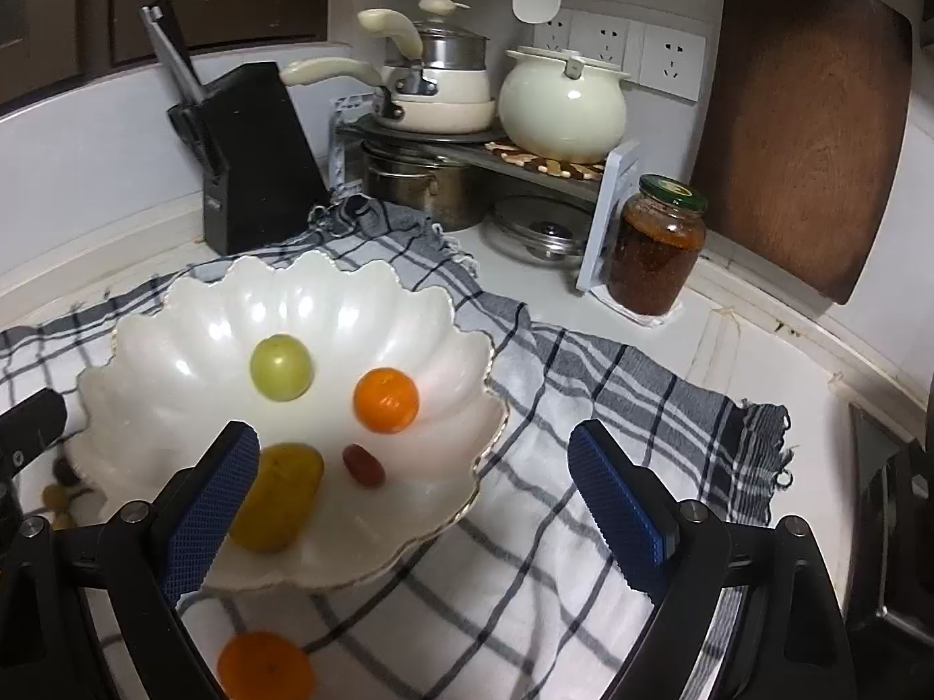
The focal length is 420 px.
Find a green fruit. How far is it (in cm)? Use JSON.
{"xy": [281, 368], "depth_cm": 28.1}
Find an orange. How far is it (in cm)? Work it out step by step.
Pixel: (386, 395)
Endpoints: (353, 400), (418, 400)
Size in pixels = 418 - 353 = 65 px
Actual size ≈ 4.5 cm
Depth = focal length × actual size / size in pixels = 420 × 4.5 / 65 = 29.1 cm
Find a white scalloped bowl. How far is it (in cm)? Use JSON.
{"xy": [176, 377], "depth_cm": 29.2}
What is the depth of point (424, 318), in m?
0.325
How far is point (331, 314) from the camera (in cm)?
35.2
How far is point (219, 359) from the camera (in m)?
0.321
